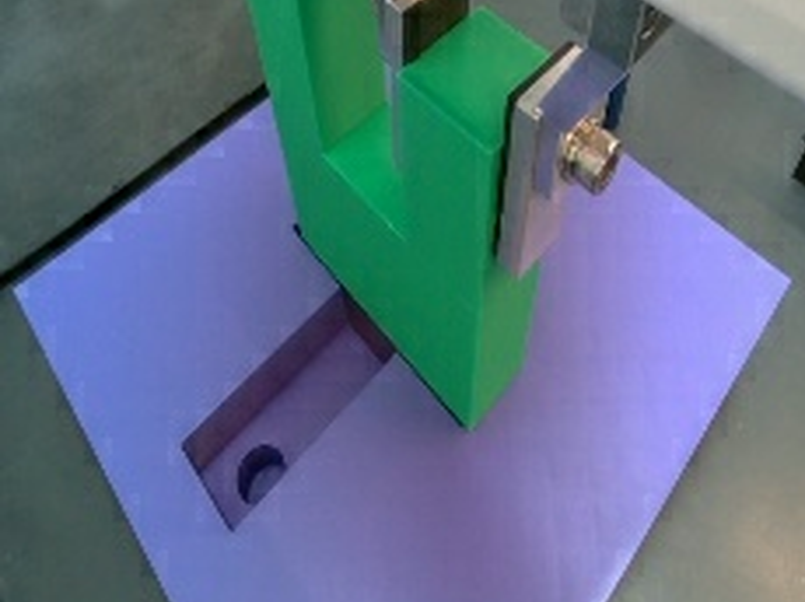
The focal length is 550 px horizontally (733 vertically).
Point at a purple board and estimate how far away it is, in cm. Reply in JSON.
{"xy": [414, 575], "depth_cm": 17.4}
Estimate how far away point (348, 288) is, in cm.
22.1
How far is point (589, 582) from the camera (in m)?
0.172
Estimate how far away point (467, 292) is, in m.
0.155
